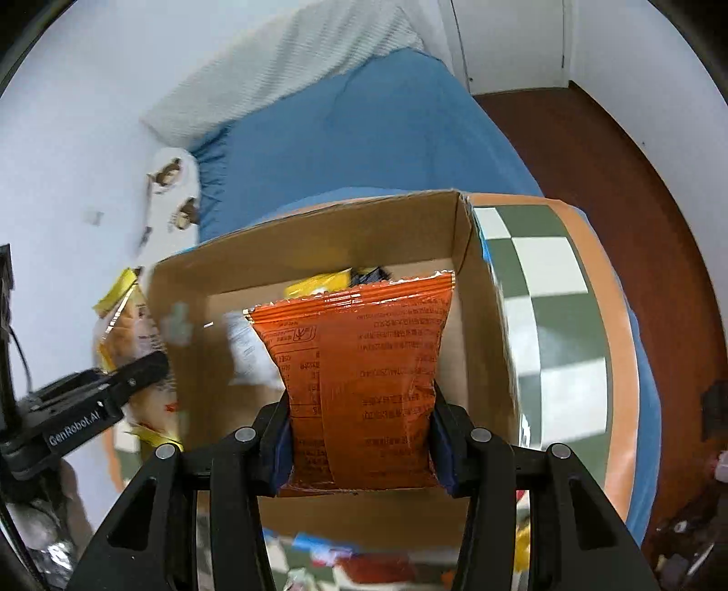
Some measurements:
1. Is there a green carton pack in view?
no
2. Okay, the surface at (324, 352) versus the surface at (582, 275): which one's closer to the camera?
the surface at (324, 352)
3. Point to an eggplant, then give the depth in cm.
not found
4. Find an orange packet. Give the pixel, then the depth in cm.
(359, 372), 9.1 centimetres
